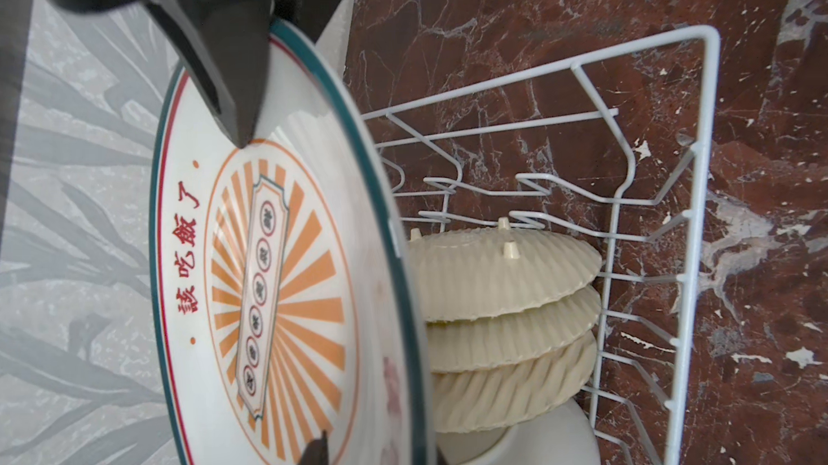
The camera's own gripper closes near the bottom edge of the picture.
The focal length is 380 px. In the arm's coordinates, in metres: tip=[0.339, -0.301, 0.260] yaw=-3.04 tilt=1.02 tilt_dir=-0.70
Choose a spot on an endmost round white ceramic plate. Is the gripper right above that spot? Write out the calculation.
Endmost round white ceramic plate: at (289, 327)
Spot straight below the gripper: (647, 372)
Error right in the picture: about -0.051 m
Error up in the picture: about 0.029 m
Picture right, in the arm's axes = (cos(yaw), sin(yaw)) = (cos(-3.04), sin(-3.04)) = (-0.995, -0.101)
Picture up, in the arm's axes = (-sin(yaw), cos(yaw)) = (0.101, -0.995)
Move = error right * picture right + error up * picture up = -0.051 * (-0.995, -0.101) + 0.029 * (0.101, -0.995) = (0.054, -0.024) m
Target = tip + move = (0.339, -0.301) + (0.054, -0.024) = (0.393, -0.325) m
Length of the move = sqrt(0.054^2 + (-0.024)^2) = 0.059 m
Lined up (within 0.02 m)? 0.059 >= 0.02, so no
